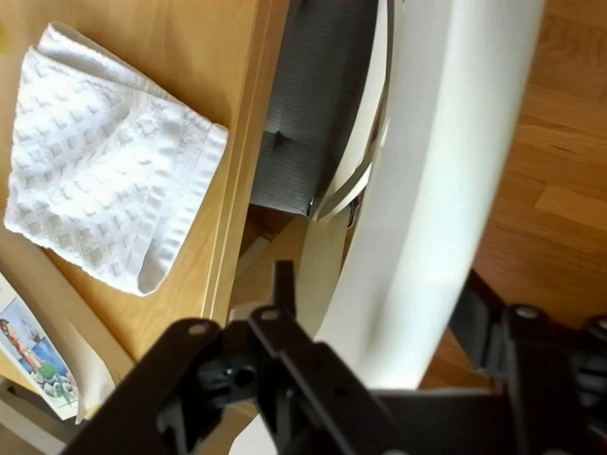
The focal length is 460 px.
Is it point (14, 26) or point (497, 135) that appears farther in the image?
point (14, 26)

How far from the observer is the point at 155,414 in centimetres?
8.6

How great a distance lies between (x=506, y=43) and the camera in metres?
0.114

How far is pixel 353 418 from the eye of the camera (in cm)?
7.9

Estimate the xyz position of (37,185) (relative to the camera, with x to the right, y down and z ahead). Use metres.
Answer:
(-0.215, -0.034, 0.367)

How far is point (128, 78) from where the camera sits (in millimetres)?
322

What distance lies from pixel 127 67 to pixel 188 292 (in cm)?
18.7

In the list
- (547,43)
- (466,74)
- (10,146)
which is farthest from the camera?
(547,43)

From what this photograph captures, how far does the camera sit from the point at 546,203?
1029 millimetres

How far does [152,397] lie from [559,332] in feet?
0.336

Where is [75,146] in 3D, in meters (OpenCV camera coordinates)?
(-0.174, -0.062, 0.349)

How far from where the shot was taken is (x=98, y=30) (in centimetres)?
33.2

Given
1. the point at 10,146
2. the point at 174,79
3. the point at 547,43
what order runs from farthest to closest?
the point at 547,43
the point at 10,146
the point at 174,79

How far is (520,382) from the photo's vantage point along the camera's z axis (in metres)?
0.091

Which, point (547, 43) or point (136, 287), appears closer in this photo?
point (136, 287)

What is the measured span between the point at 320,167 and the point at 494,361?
0.509 meters

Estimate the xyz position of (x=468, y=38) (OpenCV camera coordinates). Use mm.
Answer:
(39, -45, 114)

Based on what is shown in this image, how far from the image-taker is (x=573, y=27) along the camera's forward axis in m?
0.885

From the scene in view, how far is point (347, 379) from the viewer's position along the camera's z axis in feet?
0.300

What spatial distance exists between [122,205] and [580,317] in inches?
43.98

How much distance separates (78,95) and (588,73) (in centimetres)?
93.1

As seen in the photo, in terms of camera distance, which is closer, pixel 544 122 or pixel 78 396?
pixel 78 396

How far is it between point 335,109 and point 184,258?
0.304 meters
